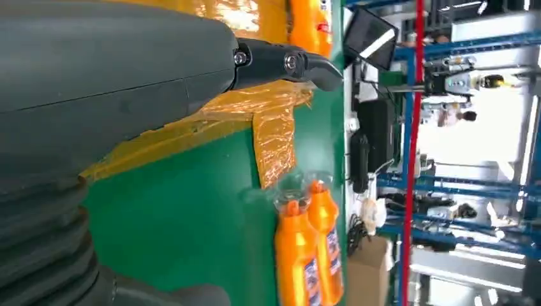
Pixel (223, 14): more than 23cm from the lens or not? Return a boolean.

True

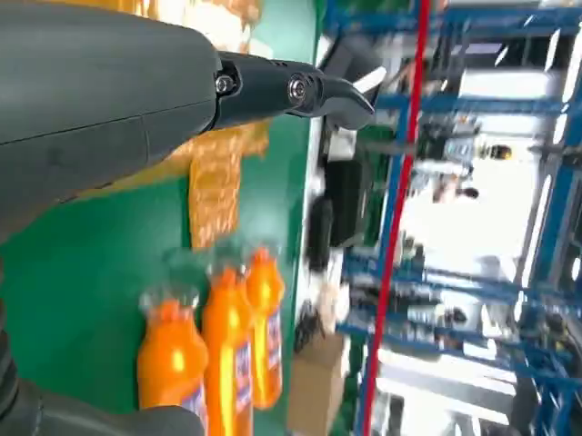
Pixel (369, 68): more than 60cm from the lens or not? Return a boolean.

True

